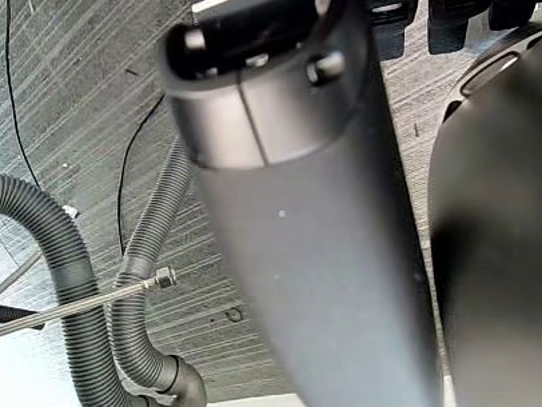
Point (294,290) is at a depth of 6 centimetres.
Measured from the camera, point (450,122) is 11 centimetres away.
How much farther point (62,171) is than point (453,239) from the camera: 84 centimetres.
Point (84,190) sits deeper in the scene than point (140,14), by 24 centimetres.
